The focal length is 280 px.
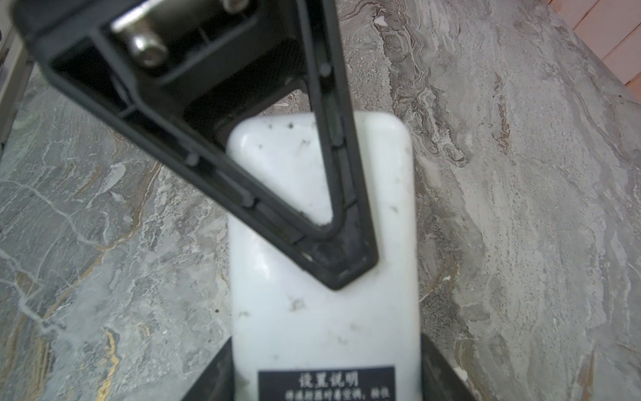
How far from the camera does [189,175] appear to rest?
0.067m

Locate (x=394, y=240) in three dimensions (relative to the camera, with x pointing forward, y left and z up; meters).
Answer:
(0.076, -0.020, -0.010)

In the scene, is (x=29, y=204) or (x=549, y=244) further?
(x=549, y=244)

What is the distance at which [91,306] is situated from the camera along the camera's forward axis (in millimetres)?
204

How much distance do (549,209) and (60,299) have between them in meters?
0.413

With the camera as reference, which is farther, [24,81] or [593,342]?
[24,81]

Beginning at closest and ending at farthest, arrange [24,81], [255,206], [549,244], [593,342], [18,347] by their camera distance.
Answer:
[255,206] < [18,347] < [593,342] < [549,244] < [24,81]

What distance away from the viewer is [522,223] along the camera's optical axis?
26.2 cm

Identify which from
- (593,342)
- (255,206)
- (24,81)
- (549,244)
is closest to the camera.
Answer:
(255,206)

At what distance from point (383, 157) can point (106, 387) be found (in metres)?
0.222

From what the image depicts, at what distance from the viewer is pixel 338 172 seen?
0.230 feet

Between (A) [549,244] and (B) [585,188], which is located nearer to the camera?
(A) [549,244]

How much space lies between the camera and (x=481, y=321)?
0.221 m

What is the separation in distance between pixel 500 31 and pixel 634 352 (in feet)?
1.261

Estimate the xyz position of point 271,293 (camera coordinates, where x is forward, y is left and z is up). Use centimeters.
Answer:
(7.7, 1.3, -2.3)

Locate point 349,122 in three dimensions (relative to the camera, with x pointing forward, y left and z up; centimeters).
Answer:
(6.7, -0.7, 1.8)

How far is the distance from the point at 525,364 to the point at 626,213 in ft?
0.644

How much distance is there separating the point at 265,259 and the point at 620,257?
13.47 inches

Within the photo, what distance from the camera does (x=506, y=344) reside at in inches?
8.50

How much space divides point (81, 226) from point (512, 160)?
1.311 feet

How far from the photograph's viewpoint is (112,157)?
255 millimetres

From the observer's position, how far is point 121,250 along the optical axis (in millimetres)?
221

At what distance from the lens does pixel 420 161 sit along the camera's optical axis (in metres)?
0.283
